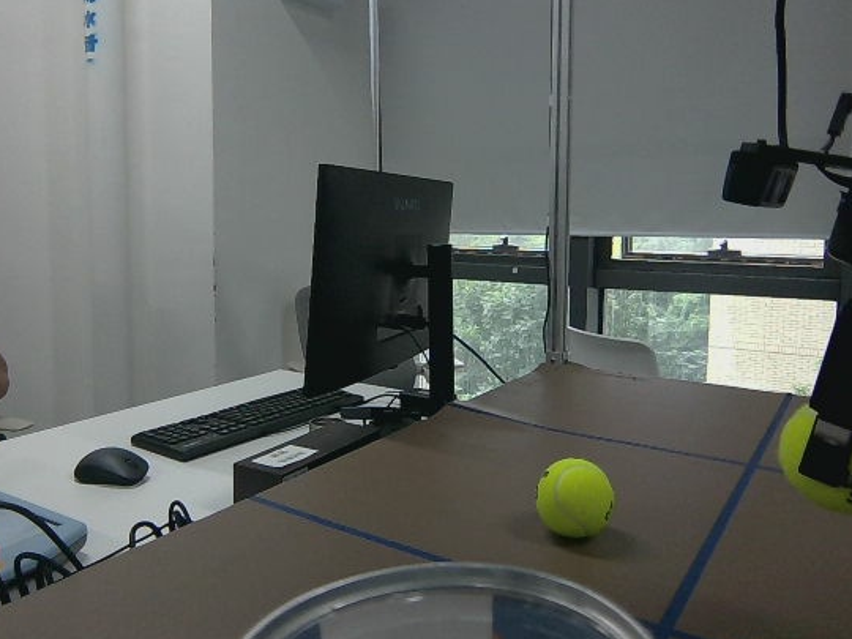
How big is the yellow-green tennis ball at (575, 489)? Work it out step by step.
Real size ~ 6.7 cm
Edges: (575, 458), (575, 537)
Apparent size = 537 - 458 = 79 px
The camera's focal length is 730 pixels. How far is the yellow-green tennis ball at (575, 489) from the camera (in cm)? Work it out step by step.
Distance = focal length * real size / apparent size = 730 * 6.7 / 79 = 61.9 cm
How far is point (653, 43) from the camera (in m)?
2.506
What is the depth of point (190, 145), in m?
2.378
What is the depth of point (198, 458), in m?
1.148
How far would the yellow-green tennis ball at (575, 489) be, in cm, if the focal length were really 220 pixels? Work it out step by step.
Distance = focal length * real size / apparent size = 220 * 6.7 / 79 = 18.7 cm
